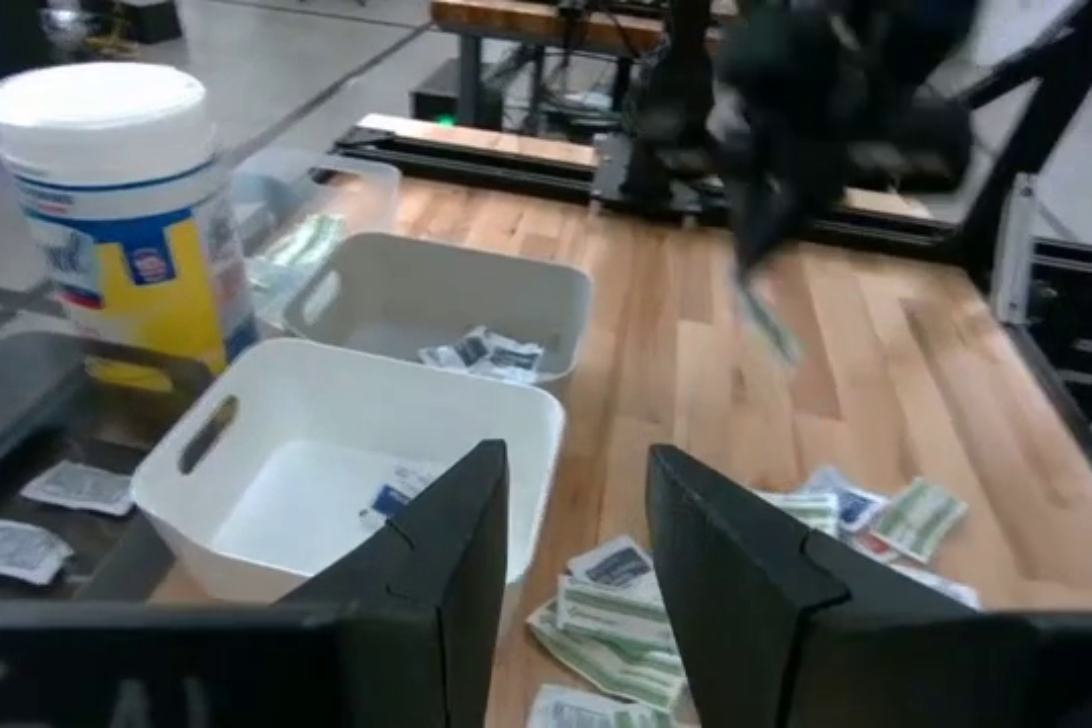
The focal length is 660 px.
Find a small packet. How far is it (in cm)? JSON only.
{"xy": [13, 549], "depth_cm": 35.1}
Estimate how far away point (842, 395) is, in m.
0.527
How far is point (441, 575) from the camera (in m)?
0.064
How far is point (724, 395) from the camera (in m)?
0.518
